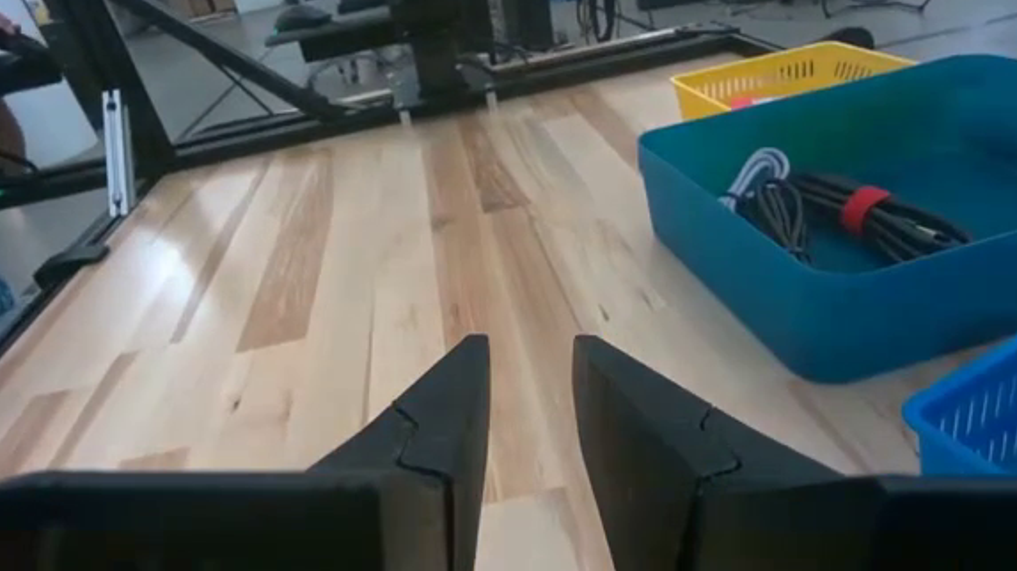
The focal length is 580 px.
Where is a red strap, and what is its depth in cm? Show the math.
Pixel: (868, 194)
Opposite edges: (847, 227), (875, 188)
Size in pixels = sqrt((875 - 847)^2 + (227 - 188)^2) = 48 px
Real size: about 2.7 cm
Distance from the camera = focal length * real size / size in pixels = 580 * 2.7 / 48 = 32.6 cm
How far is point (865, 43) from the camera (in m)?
0.578
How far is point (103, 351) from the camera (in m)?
0.394
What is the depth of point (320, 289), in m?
0.414
